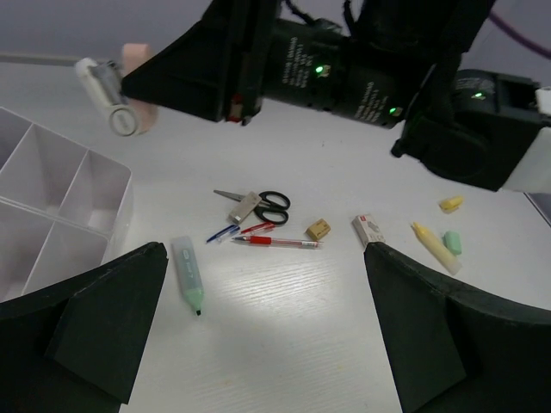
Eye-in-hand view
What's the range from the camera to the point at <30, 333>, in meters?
Around 0.070 meters
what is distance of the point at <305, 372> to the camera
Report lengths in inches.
Around 15.5 inches
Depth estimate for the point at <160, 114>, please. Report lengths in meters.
Around 0.546 meters
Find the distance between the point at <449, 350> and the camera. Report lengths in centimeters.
Around 7.8 centimeters
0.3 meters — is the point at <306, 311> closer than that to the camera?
Nope
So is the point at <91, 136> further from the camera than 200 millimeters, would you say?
Yep
